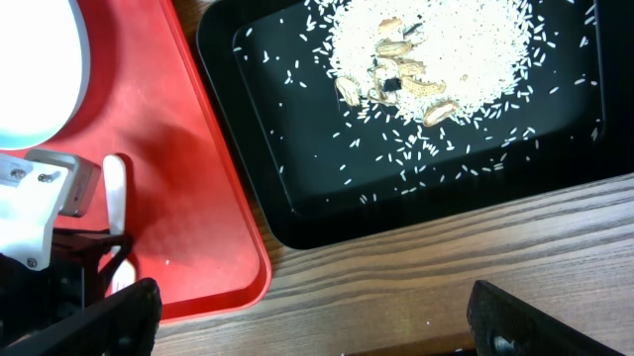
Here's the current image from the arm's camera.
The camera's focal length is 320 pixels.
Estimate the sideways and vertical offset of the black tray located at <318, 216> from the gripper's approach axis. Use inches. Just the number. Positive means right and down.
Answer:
[0.1, 3.0]
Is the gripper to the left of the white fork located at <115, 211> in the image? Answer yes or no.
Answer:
No
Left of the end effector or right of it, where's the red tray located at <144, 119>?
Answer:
left
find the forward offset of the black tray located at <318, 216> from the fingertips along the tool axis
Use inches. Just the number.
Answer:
6.7
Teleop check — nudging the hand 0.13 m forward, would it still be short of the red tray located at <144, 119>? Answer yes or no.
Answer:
Yes
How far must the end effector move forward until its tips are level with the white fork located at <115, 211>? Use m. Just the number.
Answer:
0.184
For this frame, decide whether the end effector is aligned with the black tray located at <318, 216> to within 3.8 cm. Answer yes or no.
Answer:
No
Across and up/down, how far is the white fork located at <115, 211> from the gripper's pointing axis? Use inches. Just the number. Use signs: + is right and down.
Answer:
[-7.3, 3.2]
